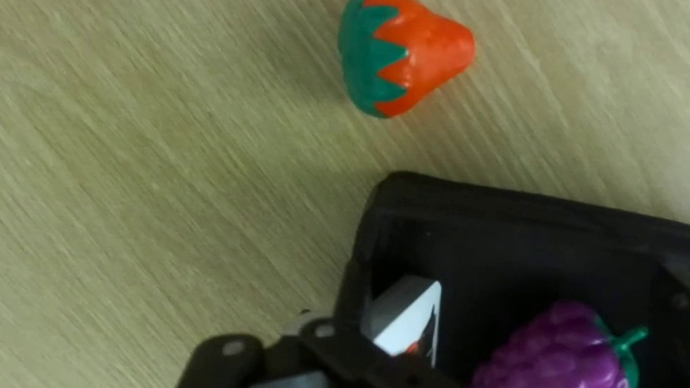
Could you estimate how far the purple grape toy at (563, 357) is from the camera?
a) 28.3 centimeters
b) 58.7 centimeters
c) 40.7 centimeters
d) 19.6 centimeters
d
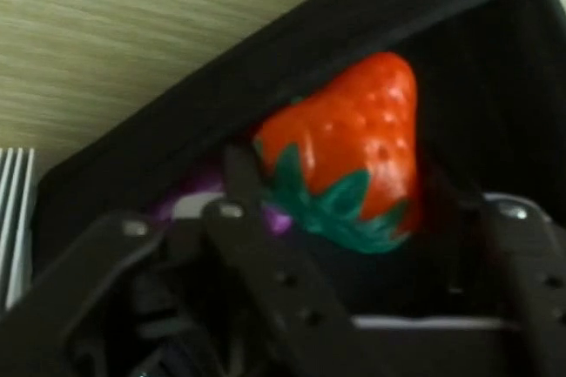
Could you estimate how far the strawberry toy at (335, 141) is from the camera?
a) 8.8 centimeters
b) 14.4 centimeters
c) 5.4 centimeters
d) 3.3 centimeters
b
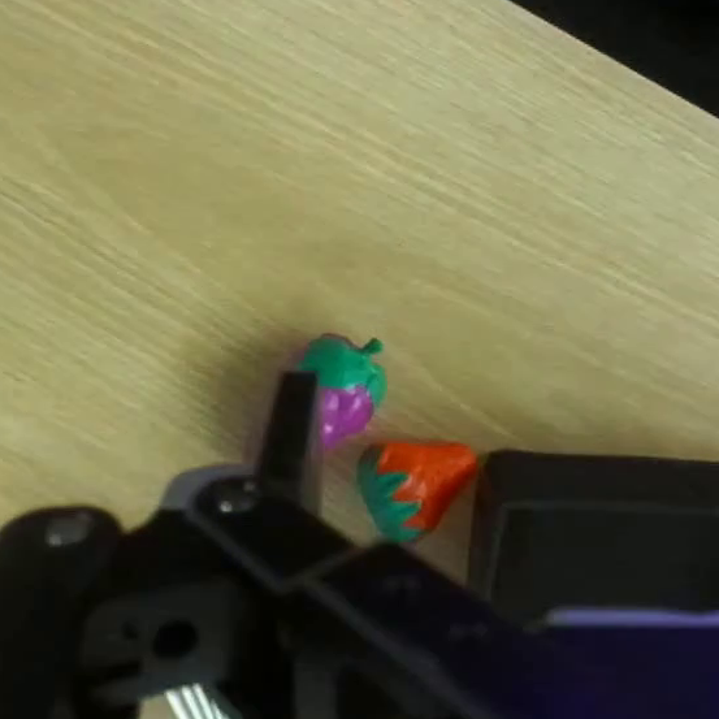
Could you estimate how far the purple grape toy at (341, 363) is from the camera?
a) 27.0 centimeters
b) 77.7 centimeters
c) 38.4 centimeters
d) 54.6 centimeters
c
